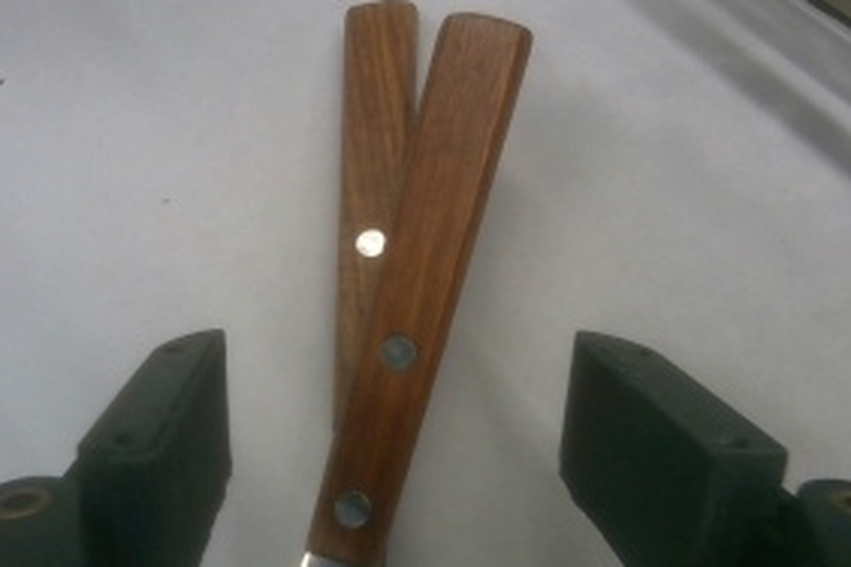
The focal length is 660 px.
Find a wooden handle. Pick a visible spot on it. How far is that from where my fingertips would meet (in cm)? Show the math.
Where the fingertips would meet: pixel (388, 370), depth ≈ 11.2 cm
Wooden handle: pixel (481, 43), depth ≈ 11.4 cm
Forward = object depth - fingertip depth = 11.4 - 11.2 = 0.2 cm
Right of the fingertips ≈ 1.6 cm
Down from the fingertips ≈ -5.7 cm
Straight-line distance = √(forward² + right² + down²) = √(0.2² + 1.6² + (-5.7)²) = 5.9 cm
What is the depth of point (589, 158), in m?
0.141
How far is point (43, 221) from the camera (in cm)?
16.0
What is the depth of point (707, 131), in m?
0.137
